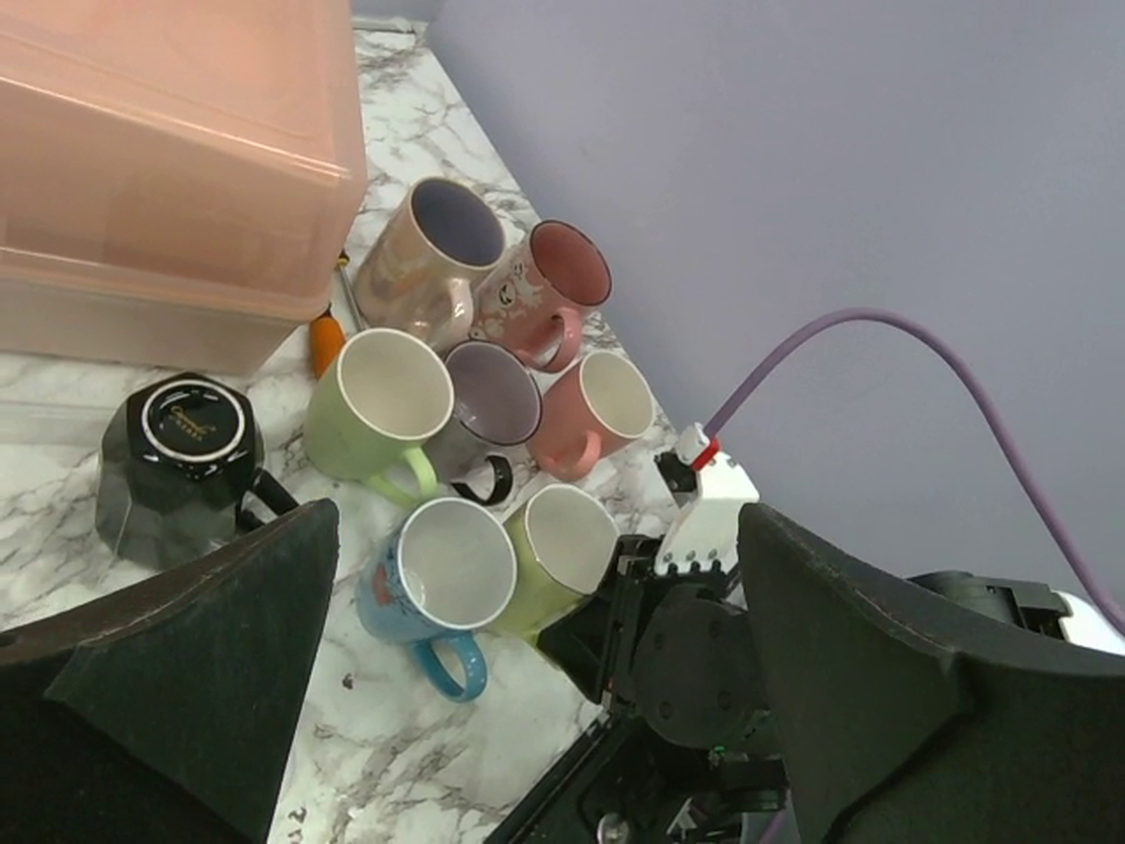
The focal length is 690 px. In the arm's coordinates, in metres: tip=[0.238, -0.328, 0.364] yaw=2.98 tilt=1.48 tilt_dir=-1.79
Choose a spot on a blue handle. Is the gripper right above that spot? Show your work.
Blue handle: pixel (463, 642)
Spot straight below the gripper: (187, 742)
Gap right in the image ≈ 0.121 m
Gap up in the image ≈ 0.056 m
Image right, in the arm's axes = (cos(yaw), sin(yaw)) = (cos(2.98), sin(2.98)) = (-0.987, 0.161)
Image up, in the arm's axes = (-sin(yaw), cos(yaw)) = (-0.161, -0.987)
Move = gap right × image right + gap up × image up = 0.121 × (-0.987, 0.161) + 0.056 × (-0.161, -0.987) = (-0.128, -0.036) m
Target = tip + move = (0.238, -0.328) + (-0.128, -0.036) = (0.110, -0.364) m
Length of the move = √((-0.128)² + (-0.036)²) = 0.133 m
Lined up (within 0.02 m)? 0.133 ≥ 0.02, so no
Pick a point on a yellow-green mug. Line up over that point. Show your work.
Yellow-green mug: pixel (380, 400)
Spot straight below the gripper: (187, 742)
Gap right in the image ≈ 0.049 m
Gap up in the image ≈ 0.216 m
Image right, in the arm's axes = (cos(yaw), sin(yaw)) = (cos(2.98), sin(2.98)) = (-0.987, 0.161)
Image up, in the arm's axes = (-sin(yaw), cos(yaw)) = (-0.161, -0.987)
Move = gap right × image right + gap up × image up = 0.049 × (-0.987, 0.161) + 0.216 × (-0.161, -0.987) = (-0.083, -0.205) m
Target = tip + move = (0.238, -0.328) + (-0.083, -0.205) = (0.155, -0.533) m
Length of the move = √((-0.083)² + (-0.205)²) = 0.221 m
Lined up before the move (within 0.02 m)? 0.221 ≥ 0.02, so no
